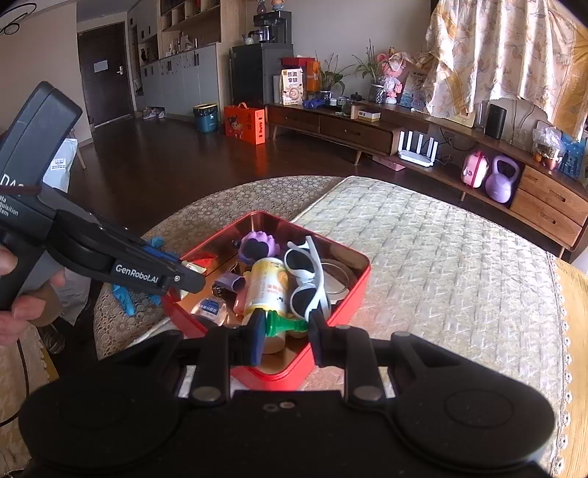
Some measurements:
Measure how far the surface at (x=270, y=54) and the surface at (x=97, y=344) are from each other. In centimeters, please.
about 239.5 cm
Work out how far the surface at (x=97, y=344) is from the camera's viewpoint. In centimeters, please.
about 27.9 cm
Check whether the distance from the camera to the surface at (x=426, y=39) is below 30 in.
no
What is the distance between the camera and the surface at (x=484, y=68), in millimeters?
about 1027 mm
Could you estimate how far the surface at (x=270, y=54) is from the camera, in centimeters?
about 187.6 cm
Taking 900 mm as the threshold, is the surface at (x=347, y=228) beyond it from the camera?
no
